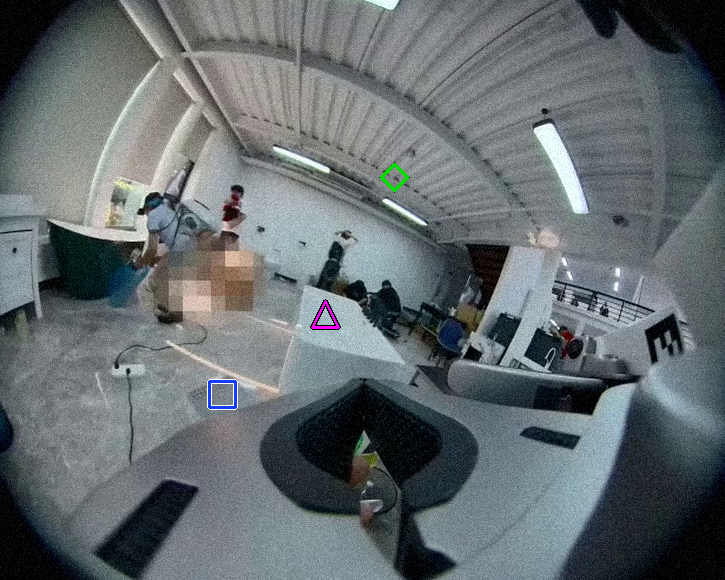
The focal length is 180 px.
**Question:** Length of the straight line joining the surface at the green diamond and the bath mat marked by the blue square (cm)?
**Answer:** 393 centimeters

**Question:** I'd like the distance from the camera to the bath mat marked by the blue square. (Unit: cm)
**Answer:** 87 centimeters

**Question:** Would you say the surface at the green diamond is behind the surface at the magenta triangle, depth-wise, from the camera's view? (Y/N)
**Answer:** Y

